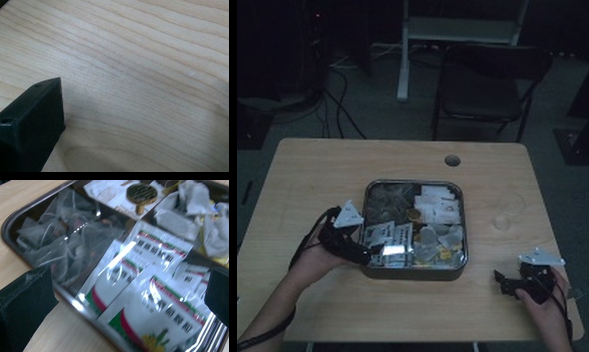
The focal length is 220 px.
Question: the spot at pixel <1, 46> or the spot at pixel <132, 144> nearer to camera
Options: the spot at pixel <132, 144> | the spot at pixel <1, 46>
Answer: the spot at pixel <132, 144>

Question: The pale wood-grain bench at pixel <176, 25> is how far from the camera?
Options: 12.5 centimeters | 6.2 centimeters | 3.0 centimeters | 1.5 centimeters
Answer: 12.5 centimeters

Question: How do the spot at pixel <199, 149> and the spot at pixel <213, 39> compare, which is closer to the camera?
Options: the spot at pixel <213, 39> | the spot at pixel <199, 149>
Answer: the spot at pixel <199, 149>

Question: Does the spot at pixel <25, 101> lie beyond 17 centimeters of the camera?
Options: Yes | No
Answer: No

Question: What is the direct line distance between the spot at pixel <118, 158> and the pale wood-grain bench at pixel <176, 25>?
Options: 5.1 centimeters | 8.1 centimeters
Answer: 8.1 centimeters

